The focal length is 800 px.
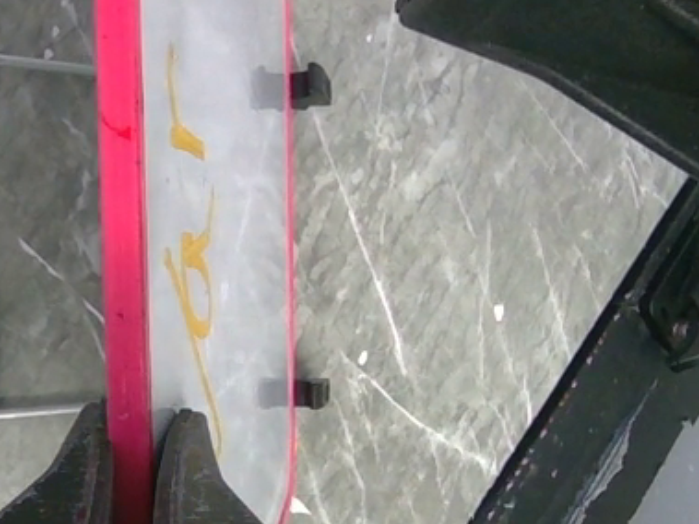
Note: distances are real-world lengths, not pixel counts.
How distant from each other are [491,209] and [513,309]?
64 millimetres

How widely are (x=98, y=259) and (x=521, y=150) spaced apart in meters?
0.28

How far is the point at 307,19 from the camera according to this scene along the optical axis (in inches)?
16.67

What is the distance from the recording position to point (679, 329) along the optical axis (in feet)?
1.99

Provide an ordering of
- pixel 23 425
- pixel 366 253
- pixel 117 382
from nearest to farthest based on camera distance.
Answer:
pixel 117 382 → pixel 23 425 → pixel 366 253

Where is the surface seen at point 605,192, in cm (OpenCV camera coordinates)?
(16.4, -4.4, 57.4)

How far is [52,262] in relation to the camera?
33.8cm

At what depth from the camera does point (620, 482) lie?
582 mm

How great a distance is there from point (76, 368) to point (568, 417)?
0.34 meters

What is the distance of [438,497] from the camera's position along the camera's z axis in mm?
483

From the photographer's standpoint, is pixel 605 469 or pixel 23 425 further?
pixel 605 469

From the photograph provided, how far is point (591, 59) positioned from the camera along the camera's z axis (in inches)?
5.90

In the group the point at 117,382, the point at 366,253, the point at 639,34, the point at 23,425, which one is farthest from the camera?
the point at 366,253

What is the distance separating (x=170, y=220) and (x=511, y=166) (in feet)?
1.32

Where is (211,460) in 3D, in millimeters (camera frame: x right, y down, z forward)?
(-20, 29, 112)

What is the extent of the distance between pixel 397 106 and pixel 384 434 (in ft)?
0.60

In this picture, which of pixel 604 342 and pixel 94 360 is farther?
pixel 604 342

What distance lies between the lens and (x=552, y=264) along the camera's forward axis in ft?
1.78

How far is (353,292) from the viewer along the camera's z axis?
0.44 m

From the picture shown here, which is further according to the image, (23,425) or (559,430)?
(559,430)

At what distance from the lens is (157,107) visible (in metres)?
0.13

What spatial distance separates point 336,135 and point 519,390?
20.6cm

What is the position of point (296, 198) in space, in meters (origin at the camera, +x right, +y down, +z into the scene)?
(-0.029, -0.033, 0.419)
